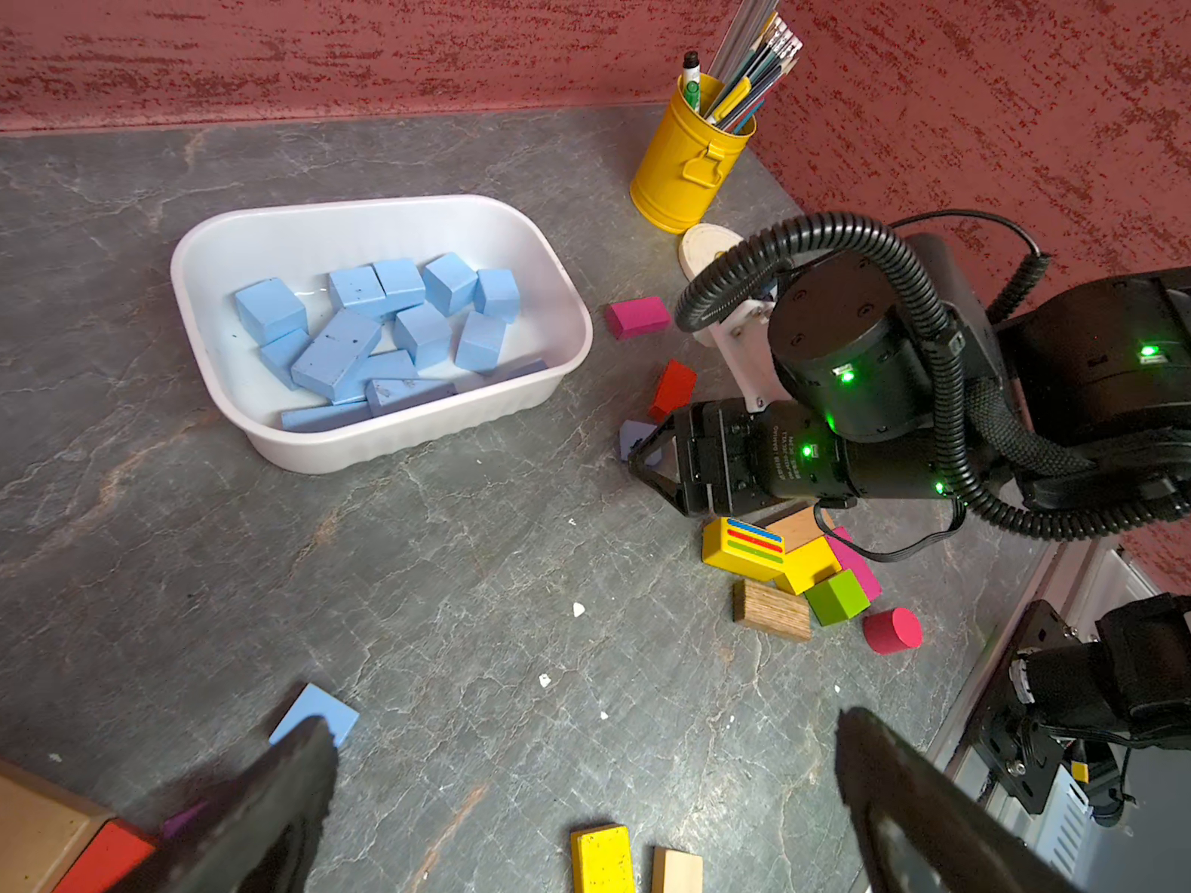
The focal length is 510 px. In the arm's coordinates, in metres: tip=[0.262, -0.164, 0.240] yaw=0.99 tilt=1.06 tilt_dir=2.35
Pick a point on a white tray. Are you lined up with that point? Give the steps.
White tray: pixel (298, 243)
Going straight down, the gripper lands at: (444, 769)
Error right in the picture ≈ -0.145 m
Error up in the picture ≈ 0.291 m
Picture right, in the arm's axes = (cos(yaw), sin(yaw)) = (cos(0.99), sin(0.99)) = (0.549, 0.836)
Picture up, in the arm's axes = (-sin(yaw), cos(yaw)) = (-0.836, 0.549)
Move = error right × picture right + error up × picture up = -0.145 × (0.549, 0.836) + 0.291 × (-0.836, 0.549) = (-0.323, 0.039) m
Goal = tip + move = (0.262, -0.164) + (-0.323, 0.039) = (-0.061, -0.125) m
Distance to move = √((-0.323)² + 0.039²) = 0.325 m
Lined up (within 0.02 m)? 0.325 ≥ 0.02, so no
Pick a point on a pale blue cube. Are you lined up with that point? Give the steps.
Pale blue cube: pixel (498, 296)
Going straight down, the gripper lands at: (444, 769)
Error right in the picture ≈ -0.004 m
Error up in the picture ≈ 0.306 m
Picture right, in the arm's axes = (cos(yaw), sin(yaw)) = (cos(0.99), sin(0.99)) = (0.549, 0.836)
Picture up, in the arm's axes = (-sin(yaw), cos(yaw)) = (-0.836, 0.549)
Move = error right × picture right + error up × picture up = -0.004 × (0.549, 0.836) + 0.306 × (-0.836, 0.549) = (-0.258, 0.165) m
Goal = tip + move = (0.262, -0.164) + (-0.258, 0.165) = (0.004, 0.001) m
Distance to move = √((-0.258)² + 0.165²) = 0.306 m
Lined up (within 0.02 m)? 0.306 ≥ 0.02, so no
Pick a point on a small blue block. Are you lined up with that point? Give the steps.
Small blue block: pixel (272, 312)
Going straight down, the gripper lands at: (444, 769)
Error right in the picture ≈ -0.148 m
Error up in the picture ≈ 0.240 m
Picture right, in the arm's axes = (cos(yaw), sin(yaw)) = (cos(0.99), sin(0.99)) = (0.549, 0.836)
Picture up, in the arm's axes = (-sin(yaw), cos(yaw)) = (-0.836, 0.549)
Move = error right × picture right + error up × picture up = -0.148 × (0.549, 0.836) + 0.240 × (-0.836, 0.549) = (-0.282, 0.008) m
Goal = tip + move = (0.262, -0.164) + (-0.282, 0.008) = (-0.020, -0.156) m
Distance to move = √((-0.282)² + 0.008²) = 0.282 m
Lined up (within 0.02 m)? 0.282 ≥ 0.02, so no
